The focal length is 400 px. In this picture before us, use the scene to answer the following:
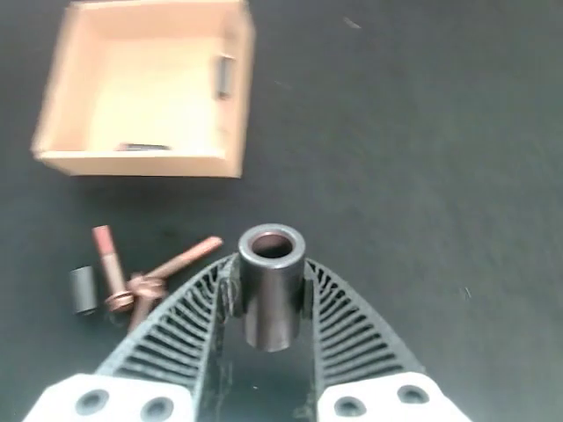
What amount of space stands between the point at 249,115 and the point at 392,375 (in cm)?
30.5

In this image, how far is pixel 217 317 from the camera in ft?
0.344

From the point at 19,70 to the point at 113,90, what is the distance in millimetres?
118

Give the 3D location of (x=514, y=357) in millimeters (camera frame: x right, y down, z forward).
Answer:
(148, 97, 263)

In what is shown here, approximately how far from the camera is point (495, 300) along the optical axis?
27.6 centimetres

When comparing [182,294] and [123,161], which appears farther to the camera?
[123,161]

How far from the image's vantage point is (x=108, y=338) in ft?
0.994

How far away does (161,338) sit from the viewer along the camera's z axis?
9.2 cm

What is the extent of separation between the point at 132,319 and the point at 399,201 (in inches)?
8.86

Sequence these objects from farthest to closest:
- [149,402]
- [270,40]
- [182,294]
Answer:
1. [270,40]
2. [182,294]
3. [149,402]

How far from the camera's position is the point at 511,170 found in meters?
0.306

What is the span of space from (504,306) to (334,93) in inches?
8.50

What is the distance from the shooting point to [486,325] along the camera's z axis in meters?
0.272

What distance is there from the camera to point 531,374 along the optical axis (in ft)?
0.850

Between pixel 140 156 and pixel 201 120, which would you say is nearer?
pixel 140 156

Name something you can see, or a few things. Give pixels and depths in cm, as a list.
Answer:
- black sleeve (271, 291): 11.5 cm

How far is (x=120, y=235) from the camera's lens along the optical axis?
33.1 cm

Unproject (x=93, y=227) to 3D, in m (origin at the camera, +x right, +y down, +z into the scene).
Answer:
(-0.167, 0.014, 0.337)
